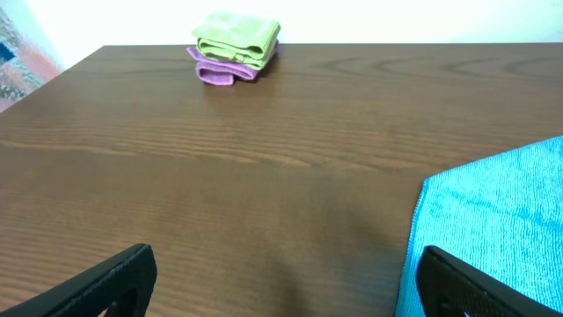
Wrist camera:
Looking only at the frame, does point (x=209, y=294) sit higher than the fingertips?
no
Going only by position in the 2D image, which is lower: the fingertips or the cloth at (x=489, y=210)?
the fingertips
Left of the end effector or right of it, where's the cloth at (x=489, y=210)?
right
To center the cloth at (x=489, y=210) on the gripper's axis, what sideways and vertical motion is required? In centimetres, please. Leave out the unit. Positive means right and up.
19.1, -8.5
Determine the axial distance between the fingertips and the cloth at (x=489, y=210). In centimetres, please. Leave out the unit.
14.4
